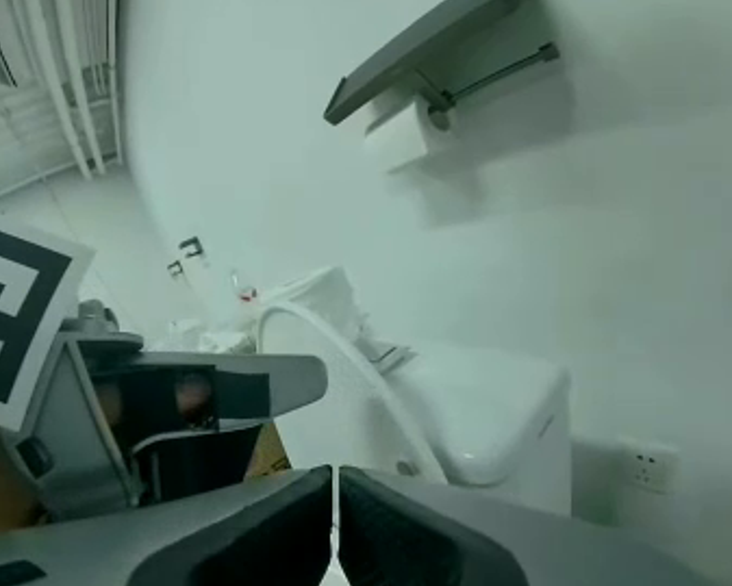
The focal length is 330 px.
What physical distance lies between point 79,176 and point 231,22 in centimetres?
358.1

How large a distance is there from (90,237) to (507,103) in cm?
393.3

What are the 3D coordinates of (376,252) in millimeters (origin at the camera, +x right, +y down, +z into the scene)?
(21, -75, 610)

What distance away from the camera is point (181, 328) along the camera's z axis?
1967 mm

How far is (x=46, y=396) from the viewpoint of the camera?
0.239 feet

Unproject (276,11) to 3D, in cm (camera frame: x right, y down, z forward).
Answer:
(-15.4, -52.6, 49.1)

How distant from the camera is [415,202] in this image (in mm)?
493

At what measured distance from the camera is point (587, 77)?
258mm

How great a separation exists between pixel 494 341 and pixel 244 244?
945 mm

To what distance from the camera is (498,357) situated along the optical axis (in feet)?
0.88

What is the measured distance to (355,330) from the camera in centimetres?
39.6

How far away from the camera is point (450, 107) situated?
14.02 inches

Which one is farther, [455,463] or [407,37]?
[407,37]

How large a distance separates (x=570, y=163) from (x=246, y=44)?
2.276 feet

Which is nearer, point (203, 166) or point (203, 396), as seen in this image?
point (203, 396)

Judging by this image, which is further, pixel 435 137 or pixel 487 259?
pixel 487 259

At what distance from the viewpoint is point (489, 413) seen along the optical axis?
8.19 inches

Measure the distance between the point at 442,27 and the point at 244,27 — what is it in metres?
0.57

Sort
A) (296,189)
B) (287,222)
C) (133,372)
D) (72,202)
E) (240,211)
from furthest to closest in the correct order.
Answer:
(72,202) > (240,211) > (287,222) > (296,189) > (133,372)

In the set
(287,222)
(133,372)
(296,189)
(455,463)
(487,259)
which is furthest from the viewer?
(287,222)

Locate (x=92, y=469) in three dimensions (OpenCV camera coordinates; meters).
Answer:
(-0.090, 0.058, 0.078)

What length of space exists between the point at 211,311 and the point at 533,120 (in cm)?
239.2

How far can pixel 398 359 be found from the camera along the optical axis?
0.31 meters
